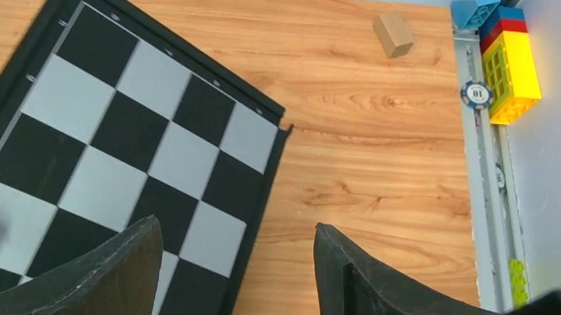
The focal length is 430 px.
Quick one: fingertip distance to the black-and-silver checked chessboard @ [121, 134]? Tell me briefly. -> Estimated at 11.7cm.
